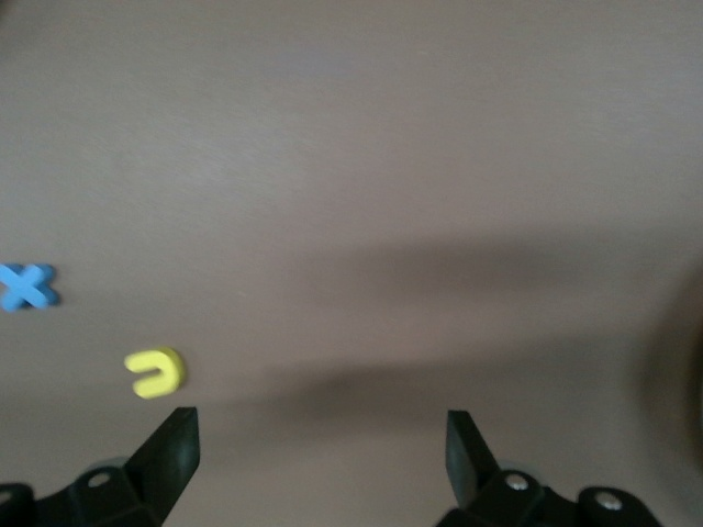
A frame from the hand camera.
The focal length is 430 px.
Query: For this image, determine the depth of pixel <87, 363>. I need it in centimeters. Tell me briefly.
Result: Roughly 22.8 centimeters from the viewpoint.
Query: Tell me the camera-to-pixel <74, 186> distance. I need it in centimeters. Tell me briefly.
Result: Maybe 21.4 centimeters.
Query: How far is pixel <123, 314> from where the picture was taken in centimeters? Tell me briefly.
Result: Roughly 22.3 centimeters.
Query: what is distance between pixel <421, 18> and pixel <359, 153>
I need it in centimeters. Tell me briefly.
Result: It's about 6.8 centimeters.
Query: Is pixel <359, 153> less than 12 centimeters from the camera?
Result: No.
